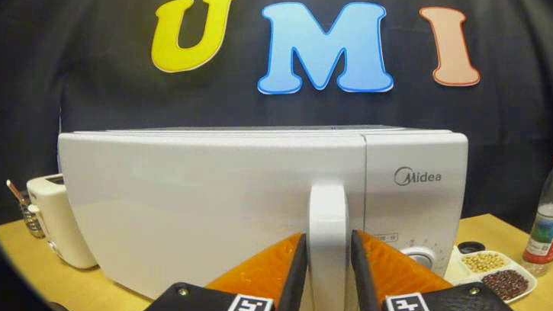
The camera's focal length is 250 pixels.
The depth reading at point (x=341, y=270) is 12 cm.
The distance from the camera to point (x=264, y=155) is 14 cm.
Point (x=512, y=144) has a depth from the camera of 47 cm.
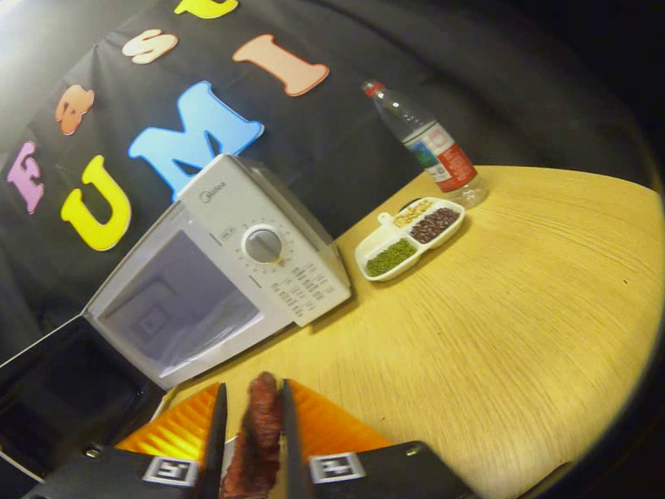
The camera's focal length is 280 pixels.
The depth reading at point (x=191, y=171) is 70 cm.
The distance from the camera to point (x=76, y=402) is 21 cm.
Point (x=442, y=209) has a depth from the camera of 37 cm.
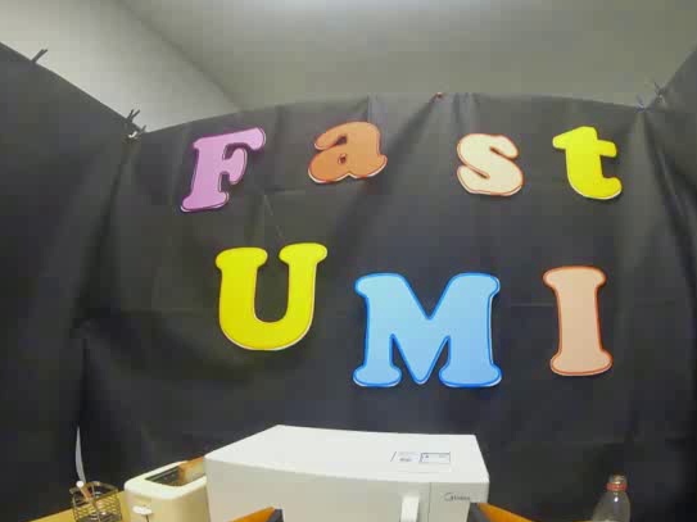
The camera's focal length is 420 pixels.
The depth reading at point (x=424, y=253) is 103 cm.
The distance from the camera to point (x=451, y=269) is 100 cm.
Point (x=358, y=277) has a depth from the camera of 103 cm.
